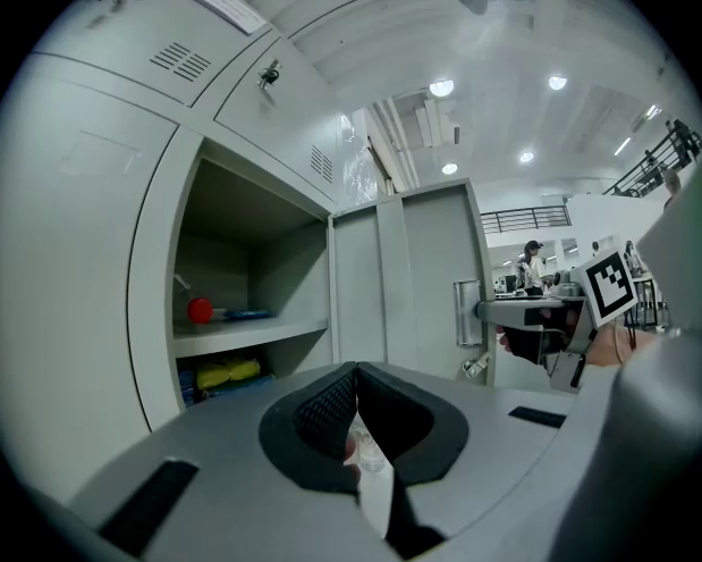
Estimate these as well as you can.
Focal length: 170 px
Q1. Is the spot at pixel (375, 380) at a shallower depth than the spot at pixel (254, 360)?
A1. Yes.

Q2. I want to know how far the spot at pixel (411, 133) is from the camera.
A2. 3.327 m.

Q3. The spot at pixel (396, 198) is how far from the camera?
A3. 0.282 m.

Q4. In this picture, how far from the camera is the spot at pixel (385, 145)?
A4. 3.396 m.

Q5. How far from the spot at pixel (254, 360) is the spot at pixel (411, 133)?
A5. 5.163 m.

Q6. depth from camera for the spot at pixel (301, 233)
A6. 0.408 m.

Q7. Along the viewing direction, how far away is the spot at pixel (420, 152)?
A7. 3.878 m.

